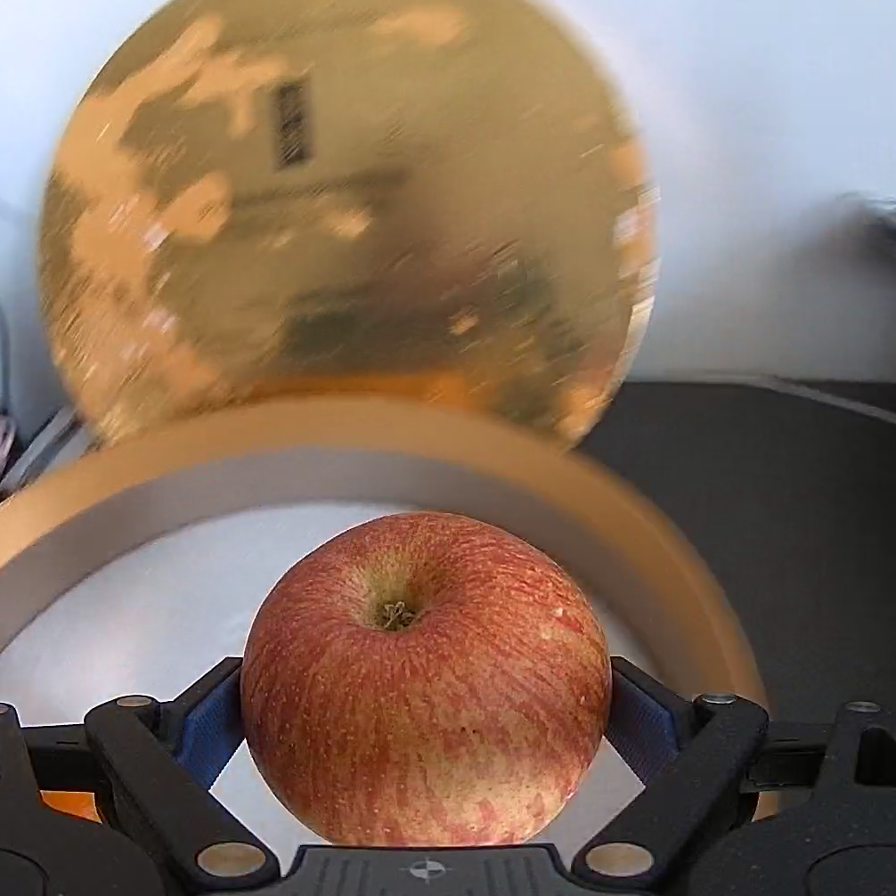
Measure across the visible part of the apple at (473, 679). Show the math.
True span ~ 6.7 cm
Edges: (241, 679), (610, 679)
Apparent span = 610 - 241 = 369 px
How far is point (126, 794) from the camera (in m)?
0.069
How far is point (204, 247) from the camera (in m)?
0.347
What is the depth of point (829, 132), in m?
0.363
